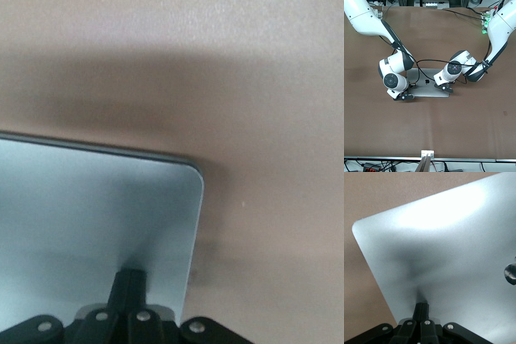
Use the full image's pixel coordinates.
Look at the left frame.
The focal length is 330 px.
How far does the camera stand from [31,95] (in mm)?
142

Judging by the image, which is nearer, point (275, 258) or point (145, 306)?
point (145, 306)

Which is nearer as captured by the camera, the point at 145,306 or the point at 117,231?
the point at 145,306

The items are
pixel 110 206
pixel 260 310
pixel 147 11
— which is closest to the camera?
pixel 147 11

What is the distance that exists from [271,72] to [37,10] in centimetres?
10.0

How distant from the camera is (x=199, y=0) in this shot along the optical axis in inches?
5.03

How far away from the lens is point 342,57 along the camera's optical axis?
0.437 feet

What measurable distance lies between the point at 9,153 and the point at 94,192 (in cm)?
4.3

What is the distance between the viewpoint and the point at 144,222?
0.15 meters

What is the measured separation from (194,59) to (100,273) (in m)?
0.11

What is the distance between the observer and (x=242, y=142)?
146 millimetres

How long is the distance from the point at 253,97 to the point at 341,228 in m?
0.08

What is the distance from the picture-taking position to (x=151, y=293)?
16.6 centimetres

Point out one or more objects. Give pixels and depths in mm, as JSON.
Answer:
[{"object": "lid", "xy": [34, 215], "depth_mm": 154}]

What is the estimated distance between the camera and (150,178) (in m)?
0.14

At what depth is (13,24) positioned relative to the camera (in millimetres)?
133

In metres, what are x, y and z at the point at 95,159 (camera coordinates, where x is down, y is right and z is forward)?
(-0.006, -0.034, 0.143)

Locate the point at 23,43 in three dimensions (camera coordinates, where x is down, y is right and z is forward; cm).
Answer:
(-5.5, -6.4, 13.5)
